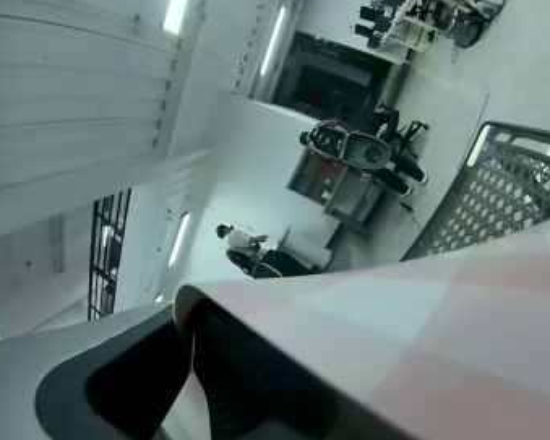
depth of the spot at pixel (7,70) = 0.68 m
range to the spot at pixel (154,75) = 1.99 m
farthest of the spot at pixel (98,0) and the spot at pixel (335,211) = the spot at pixel (335,211)
